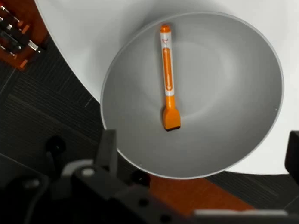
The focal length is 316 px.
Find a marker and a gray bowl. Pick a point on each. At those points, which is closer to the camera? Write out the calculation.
Marker: pixel (169, 66), depth ≈ 31.4 cm
Gray bowl: pixel (221, 122), depth ≈ 36.0 cm
Compare the depths: 31.4 < 36.0
Answer: marker
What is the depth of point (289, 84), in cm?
37.4
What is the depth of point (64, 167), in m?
1.283
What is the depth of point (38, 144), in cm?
123.1
